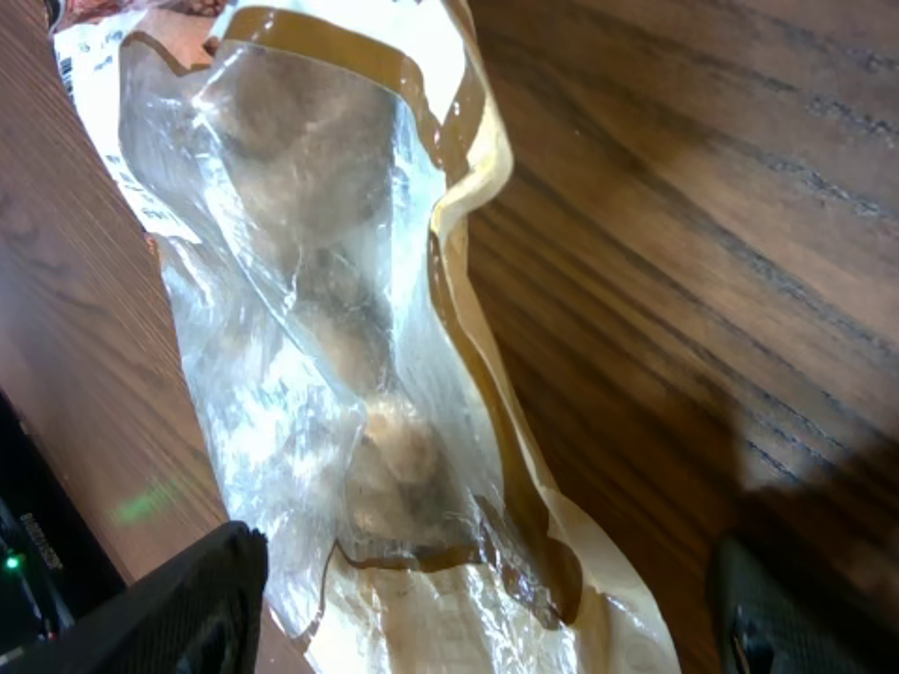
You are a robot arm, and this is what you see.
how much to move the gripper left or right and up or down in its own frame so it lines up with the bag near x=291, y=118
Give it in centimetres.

To center the bag near x=291, y=118 on the tool axis, the gripper moves 3.1 centimeters to the left and 6.3 centimeters up.

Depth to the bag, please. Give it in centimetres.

The estimated depth of the bag from the camera is 9.0 centimeters.

